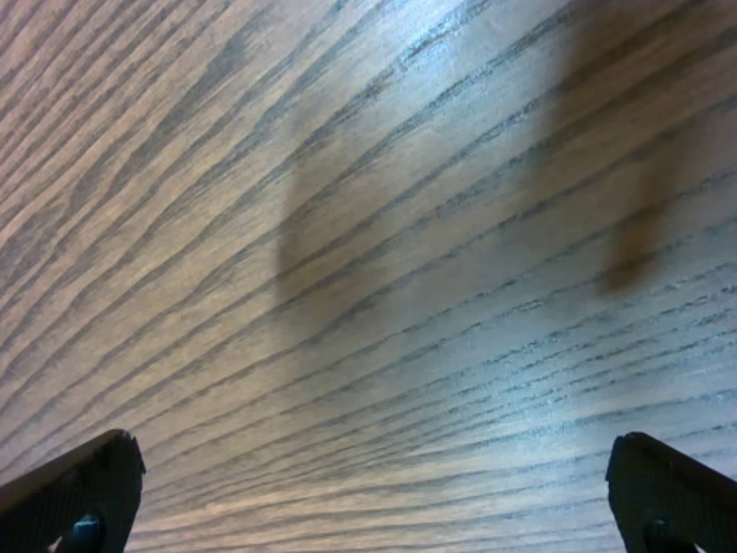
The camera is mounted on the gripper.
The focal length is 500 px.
Figure out whether the point at (302,155) or the point at (459,476) is nearer the camera. Answer in a sentence.
The point at (302,155) is nearer the lens.
Could you estimate how far the point at (210,433) is from the camera? A rough figure will do. Tell me briefly.
Depth: 7 in.
Taking 2 in as the threshold, is the point at (325,300) beyond it from the camera? True or false?
True.
camera to the point at (645,71) distance pls
A rough figure will do. Answer in a sentence.
The camera is 4 in from the point at (645,71).
